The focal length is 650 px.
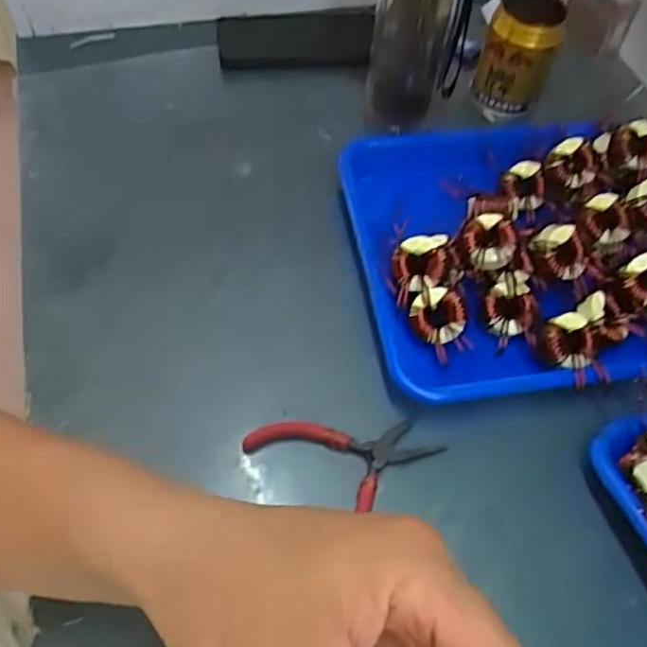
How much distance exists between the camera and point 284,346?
1.604ft

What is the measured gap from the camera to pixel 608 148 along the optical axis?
55.7 centimetres

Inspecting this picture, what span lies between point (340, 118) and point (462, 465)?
34.2 centimetres

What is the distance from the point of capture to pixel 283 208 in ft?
1.897

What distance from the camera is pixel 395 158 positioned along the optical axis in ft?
1.810

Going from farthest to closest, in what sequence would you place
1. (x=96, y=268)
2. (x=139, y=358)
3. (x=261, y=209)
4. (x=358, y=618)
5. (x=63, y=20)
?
1. (x=63, y=20)
2. (x=261, y=209)
3. (x=96, y=268)
4. (x=139, y=358)
5. (x=358, y=618)

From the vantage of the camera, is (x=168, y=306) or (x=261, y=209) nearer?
(x=168, y=306)

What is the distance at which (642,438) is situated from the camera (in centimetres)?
40.1

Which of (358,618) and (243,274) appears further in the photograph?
(243,274)

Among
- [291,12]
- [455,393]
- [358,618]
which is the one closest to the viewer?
[358,618]

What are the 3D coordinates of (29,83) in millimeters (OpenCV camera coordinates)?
(-278, -226, 625)

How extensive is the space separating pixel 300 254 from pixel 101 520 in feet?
1.086

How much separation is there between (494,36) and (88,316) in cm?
42.6

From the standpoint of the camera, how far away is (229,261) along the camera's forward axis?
1.686ft

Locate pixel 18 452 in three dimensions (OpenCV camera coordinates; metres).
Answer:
(-0.125, 0.053, 0.268)

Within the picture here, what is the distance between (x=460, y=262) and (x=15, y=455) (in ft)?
1.078

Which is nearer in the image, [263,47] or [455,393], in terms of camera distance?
[455,393]

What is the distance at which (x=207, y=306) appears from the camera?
1.607ft

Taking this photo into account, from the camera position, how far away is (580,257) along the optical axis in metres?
0.473

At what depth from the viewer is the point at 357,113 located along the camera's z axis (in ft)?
1.965

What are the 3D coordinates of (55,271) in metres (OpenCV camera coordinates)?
(-0.205, -0.039, 0.502)

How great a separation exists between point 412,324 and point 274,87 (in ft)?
1.047

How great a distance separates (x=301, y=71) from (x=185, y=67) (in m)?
0.116
